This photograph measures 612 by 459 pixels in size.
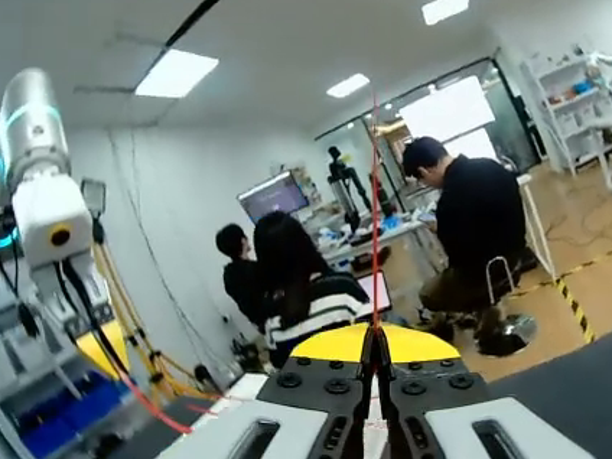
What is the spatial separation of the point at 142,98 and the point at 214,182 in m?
1.427

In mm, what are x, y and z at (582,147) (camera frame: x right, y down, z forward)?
(3780, -1059, 2808)

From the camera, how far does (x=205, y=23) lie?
1.801m

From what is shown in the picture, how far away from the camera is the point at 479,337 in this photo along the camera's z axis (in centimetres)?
142.0

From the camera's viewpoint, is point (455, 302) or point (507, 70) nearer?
point (455, 302)

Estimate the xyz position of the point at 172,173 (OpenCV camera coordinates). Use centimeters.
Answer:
(-150.2, -55.7, 310.8)

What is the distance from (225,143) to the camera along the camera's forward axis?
158.17 inches

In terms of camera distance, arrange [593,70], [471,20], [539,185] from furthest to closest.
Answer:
1. [539,185]
2. [471,20]
3. [593,70]

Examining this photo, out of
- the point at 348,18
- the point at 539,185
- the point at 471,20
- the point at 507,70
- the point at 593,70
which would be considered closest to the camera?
the point at 593,70

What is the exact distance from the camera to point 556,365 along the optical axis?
295 mm

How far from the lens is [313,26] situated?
239.7 centimetres

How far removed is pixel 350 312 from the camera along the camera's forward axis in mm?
887

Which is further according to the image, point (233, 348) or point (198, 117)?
point (198, 117)

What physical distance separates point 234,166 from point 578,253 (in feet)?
12.993

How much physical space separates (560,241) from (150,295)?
3.506 m

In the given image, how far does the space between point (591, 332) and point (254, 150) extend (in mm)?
4528

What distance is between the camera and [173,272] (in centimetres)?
275.8

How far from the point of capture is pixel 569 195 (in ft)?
7.950

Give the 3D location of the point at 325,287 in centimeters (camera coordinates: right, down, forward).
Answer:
(5.6, 18.0, 92.8)

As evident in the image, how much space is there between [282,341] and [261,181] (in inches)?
145.16

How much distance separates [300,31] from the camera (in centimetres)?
240.2

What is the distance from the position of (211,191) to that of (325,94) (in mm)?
2409

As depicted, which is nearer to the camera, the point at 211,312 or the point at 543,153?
the point at 211,312
